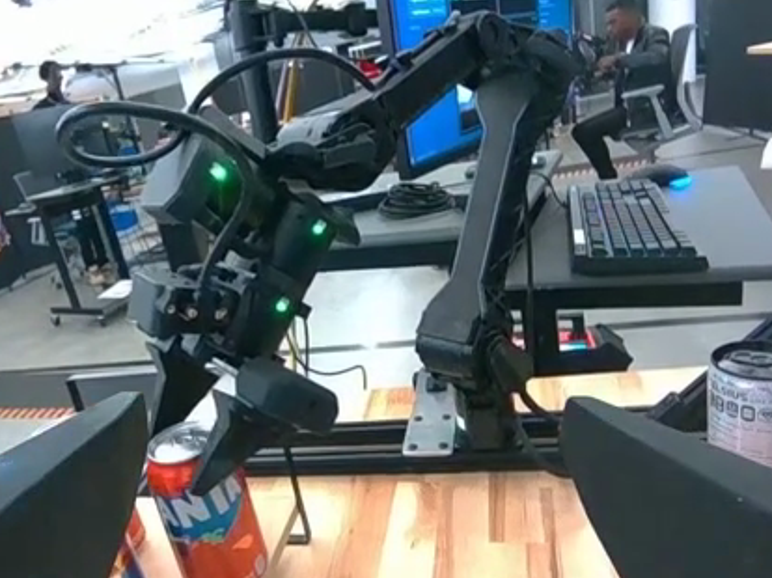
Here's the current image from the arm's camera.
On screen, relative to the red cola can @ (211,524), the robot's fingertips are higher.
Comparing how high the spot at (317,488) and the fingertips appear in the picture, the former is lower.
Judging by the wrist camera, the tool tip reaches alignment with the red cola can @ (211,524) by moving down.
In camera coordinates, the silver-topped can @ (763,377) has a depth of 366 millimetres.
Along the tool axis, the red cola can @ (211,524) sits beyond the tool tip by 247 millimetres.
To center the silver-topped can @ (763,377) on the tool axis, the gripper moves 272 millimetres right and 106 millimetres down.
